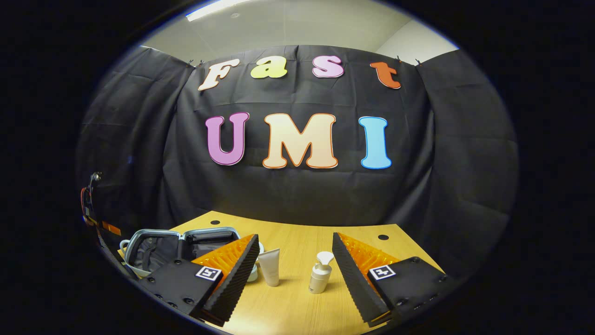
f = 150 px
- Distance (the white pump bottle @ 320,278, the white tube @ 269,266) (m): 0.12
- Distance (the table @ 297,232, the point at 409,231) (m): 0.70
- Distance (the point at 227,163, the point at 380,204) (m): 0.86
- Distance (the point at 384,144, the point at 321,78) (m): 0.58
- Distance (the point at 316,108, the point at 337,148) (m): 0.28
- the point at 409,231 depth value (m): 0.65
